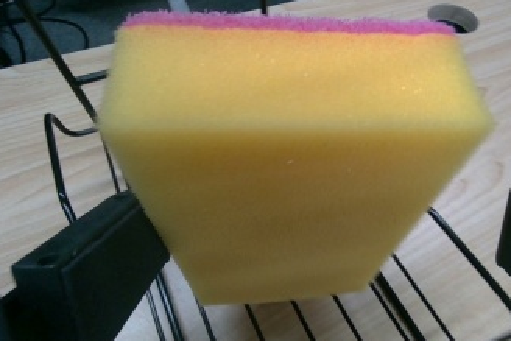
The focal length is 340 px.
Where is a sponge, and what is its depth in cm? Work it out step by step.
Position in the image: (292, 158)
Opposite edges: (114, 156), (462, 165)
Apparent size = sqrt((462 - 114)**2 + (165 - 156)**2) = 348 px
True size ~ 6.6 cm
Depth = focal length * true size / apparent size = 340 * 6.6 / 348 = 6.4 cm
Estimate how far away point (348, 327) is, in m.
0.173
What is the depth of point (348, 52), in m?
0.064
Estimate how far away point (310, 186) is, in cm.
7.0
